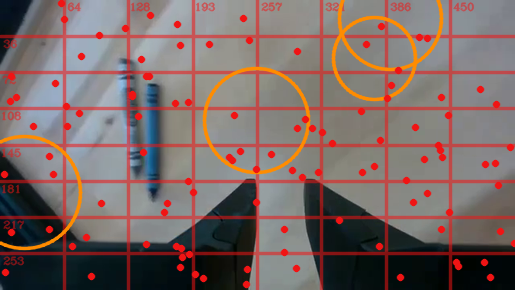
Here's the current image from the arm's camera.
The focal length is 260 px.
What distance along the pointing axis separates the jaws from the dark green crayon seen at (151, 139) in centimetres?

9.0 centimeters

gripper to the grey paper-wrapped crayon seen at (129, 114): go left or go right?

Left

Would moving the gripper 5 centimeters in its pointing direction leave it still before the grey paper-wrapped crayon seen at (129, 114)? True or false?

True

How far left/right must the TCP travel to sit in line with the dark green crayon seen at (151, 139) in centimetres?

9.2 centimeters left

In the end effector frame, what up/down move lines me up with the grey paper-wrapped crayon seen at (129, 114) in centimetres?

1.1 centimeters up

